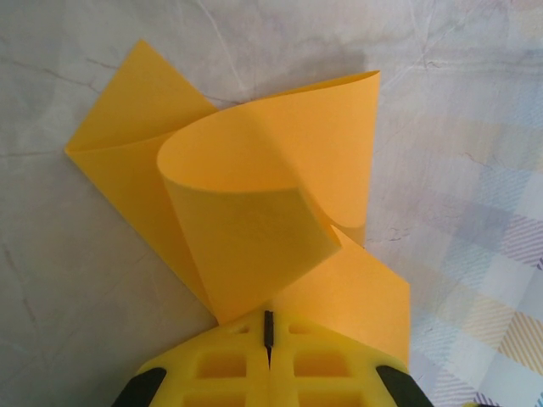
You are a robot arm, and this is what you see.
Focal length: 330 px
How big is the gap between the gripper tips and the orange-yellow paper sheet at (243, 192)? From the fingertips, the distance to the orange-yellow paper sheet at (243, 192) comes to 0.045 m.
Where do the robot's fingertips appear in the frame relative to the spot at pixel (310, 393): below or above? The robot's fingertips appear above the spot at pixel (310, 393) in the frame.
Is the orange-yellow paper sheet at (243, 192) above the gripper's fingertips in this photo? Yes.
